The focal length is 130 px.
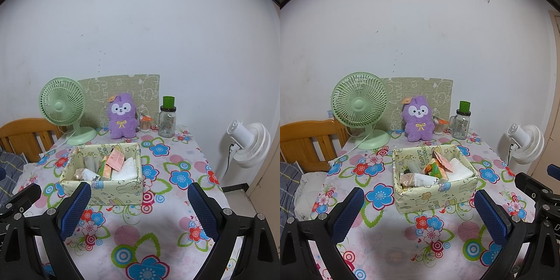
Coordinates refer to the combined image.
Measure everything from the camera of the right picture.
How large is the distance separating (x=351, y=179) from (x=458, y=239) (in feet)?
1.198

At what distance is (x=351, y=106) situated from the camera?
1.325 ft

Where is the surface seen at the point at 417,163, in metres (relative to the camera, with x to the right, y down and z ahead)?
(-0.006, 0.071, 0.400)

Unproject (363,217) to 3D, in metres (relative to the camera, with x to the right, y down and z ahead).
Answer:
(-0.144, 0.193, 0.269)

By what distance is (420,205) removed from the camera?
0.898ft

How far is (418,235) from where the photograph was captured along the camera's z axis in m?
0.241

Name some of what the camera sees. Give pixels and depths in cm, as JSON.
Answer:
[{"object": "paper-wrapped box", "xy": [434, 195], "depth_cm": 26.3}]

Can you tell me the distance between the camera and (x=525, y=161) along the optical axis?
646 mm

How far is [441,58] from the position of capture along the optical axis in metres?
0.577

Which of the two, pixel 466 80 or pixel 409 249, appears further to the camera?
pixel 466 80

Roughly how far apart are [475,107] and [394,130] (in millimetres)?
489

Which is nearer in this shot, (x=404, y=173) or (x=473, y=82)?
(x=404, y=173)

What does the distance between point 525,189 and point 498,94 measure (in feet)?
2.625

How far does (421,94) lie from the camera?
0.656 meters

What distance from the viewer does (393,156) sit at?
342mm

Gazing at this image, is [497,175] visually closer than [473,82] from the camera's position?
Yes

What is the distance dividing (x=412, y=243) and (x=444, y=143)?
1.509 ft

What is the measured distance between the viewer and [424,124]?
1.965 feet
